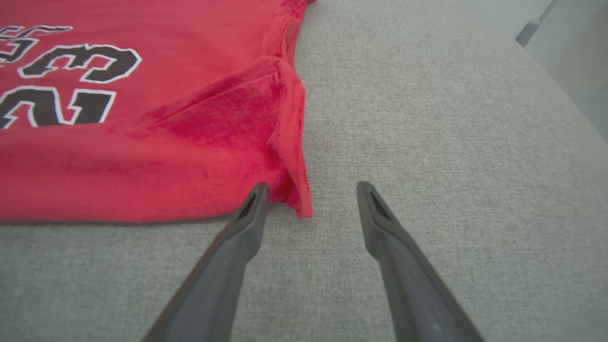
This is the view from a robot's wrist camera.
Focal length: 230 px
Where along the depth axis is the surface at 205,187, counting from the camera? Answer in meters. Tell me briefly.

From the viewpoint of this photo, the surface at 205,187 is 0.122 m away.

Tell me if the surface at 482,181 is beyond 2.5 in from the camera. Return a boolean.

true

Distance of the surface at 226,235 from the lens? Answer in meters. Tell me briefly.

Along the camera's viewing axis, the surface at 226,235 is 0.078 m out.

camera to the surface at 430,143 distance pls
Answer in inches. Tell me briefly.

The depth of the surface at 430,143 is 6.3 in.

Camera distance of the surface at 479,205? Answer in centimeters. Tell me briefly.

The surface at 479,205 has a depth from the camera of 14.0 cm.

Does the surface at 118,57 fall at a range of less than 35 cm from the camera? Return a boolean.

true

